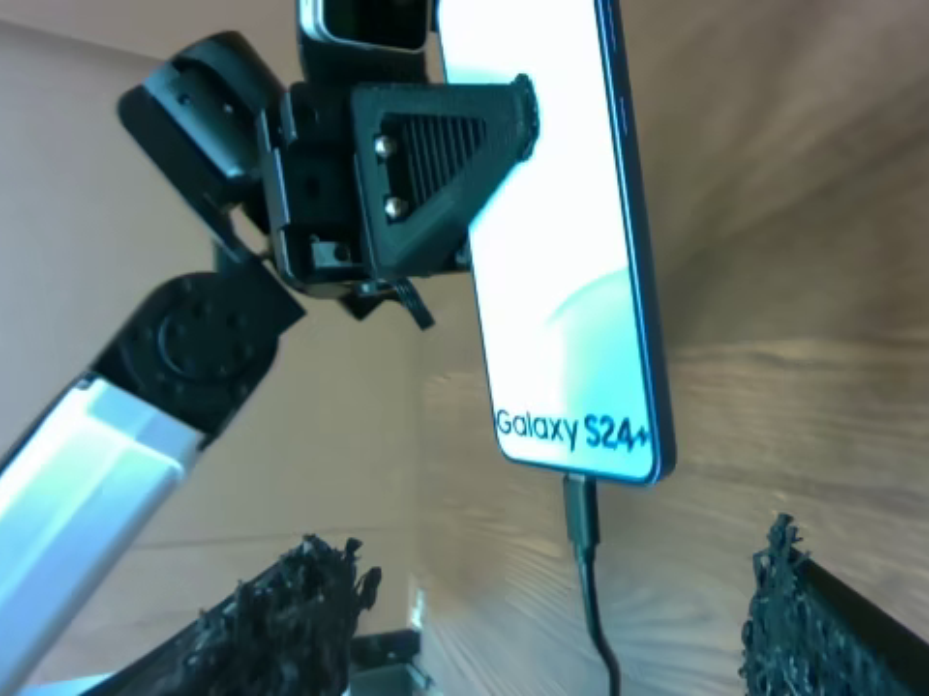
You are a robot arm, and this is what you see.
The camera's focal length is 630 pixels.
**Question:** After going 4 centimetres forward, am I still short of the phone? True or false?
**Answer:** true

